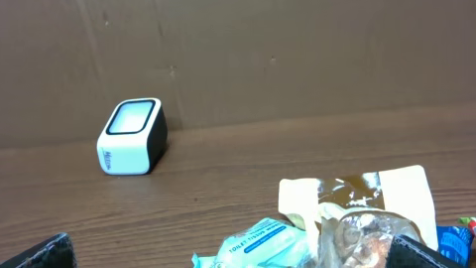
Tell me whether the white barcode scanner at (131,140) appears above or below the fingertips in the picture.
The white barcode scanner at (131,140) appears above the fingertips in the picture.

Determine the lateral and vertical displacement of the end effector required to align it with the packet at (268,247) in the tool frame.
To center the packet at (268,247) on the tool axis, the gripper moves 3.4 cm to the right and 14.2 cm down.

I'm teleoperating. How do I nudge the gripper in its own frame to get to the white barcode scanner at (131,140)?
The hand-frame displacement from the fingertips to the white barcode scanner at (131,140) is 15.5 cm to the left, 14.6 cm down and 37.8 cm forward.

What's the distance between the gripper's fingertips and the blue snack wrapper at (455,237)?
Distance from the fingertips to the blue snack wrapper at (455,237): 26.1 cm.

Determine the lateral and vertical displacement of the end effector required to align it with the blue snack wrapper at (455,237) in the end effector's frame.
To center the blue snack wrapper at (455,237) on the tool axis, the gripper moves 18.9 cm to the right and 11.9 cm down.

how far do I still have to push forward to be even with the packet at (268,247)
The fingertips would come level with the packet at (268,247) after a forward move of 14.9 cm.

